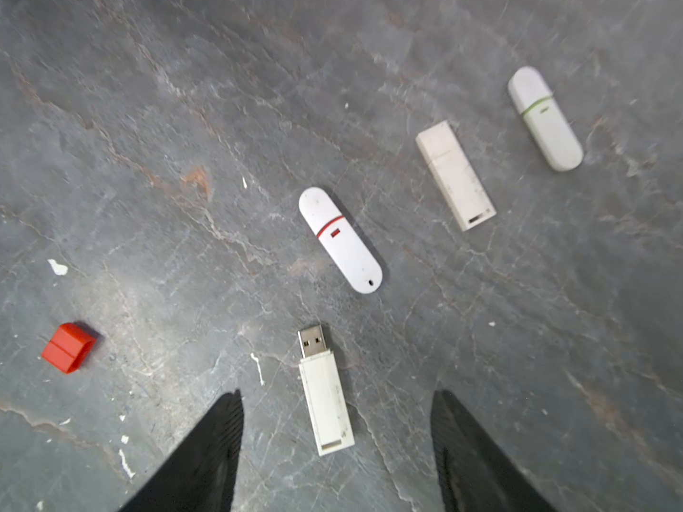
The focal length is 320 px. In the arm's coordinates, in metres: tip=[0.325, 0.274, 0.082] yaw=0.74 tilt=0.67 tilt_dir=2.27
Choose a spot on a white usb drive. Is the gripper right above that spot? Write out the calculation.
White usb drive: pixel (325, 401)
Spot straight below the gripper: (335, 364)
Offset right in the picture ≈ -0.005 m
Offset up in the picture ≈ -0.016 m
Picture right, in the arm's axes = (cos(yaw), sin(yaw)) = (cos(0.74), sin(0.74)) = (0.738, 0.674)
Picture up, in the arm's axes = (-sin(yaw), cos(yaw)) = (-0.674, 0.738)
Move = offset right · picture right + offset up · picture up = -0.005 · (0.738, 0.674) + (-0.016) · (-0.674, 0.738) = (0.007, -0.015) m
New position = tip + move = (0.325, 0.274) + (0.007, -0.015) = (0.332, 0.259) m
Length of the move = √(0.007² + (-0.015)²) = 0.017 m
Lined up (within 0.02 m)? 0.017 < 0.02, so yes
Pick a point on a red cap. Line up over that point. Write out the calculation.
Red cap: pixel (68, 348)
Spot straight below the gripper: (335, 364)
Offset right in the picture ≈ -0.130 m
Offset up in the picture ≈ 0.006 m
Picture right, in the arm's axes = (cos(yaw), sin(yaw)) = (cos(0.74), sin(0.74)) = (0.738, 0.674)
Picture up, in the arm's axes = (-sin(yaw), cos(yaw)) = (-0.674, 0.738)
Move = offset right · picture right + offset up · picture up = -0.130 · (0.738, 0.674) + 0.006 · (-0.674, 0.738) = (-0.100, -0.083) m
New position = tip + move = (0.325, 0.274) + (-0.100, -0.083) = (0.225, 0.191) m
Length of the move = √((-0.100)² + (-0.083)²) = 0.130 m
Already lined up (within 0.02 m)? 0.130 ≥ 0.02, so no
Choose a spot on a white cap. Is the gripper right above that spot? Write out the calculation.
White cap: pixel (529, 89)
Spot straight below the gripper: (335, 364)
Offset right in the picture ≈ 0.110 m
Offset up in the picture ≈ 0.138 m
Picture right, in the arm's axes = (cos(yaw), sin(yaw)) = (cos(0.74), sin(0.74)) = (0.738, 0.674)
Picture up, in the arm's axes = (-sin(yaw), cos(yaw)) = (-0.674, 0.738)
Move = offset right · picture right + offset up · picture up = 0.110 · (0.738, 0.674) + 0.138 · (-0.674, 0.738) = (-0.012, 0.176) m
New position = tip + move = (0.325, 0.274) + (-0.012, 0.176) = (0.313, 0.450) m
Length of the move = √((-0.012)² + 0.176²) = 0.176 m
Lined up (within 0.02 m)? 0.176 ≥ 0.02, so no
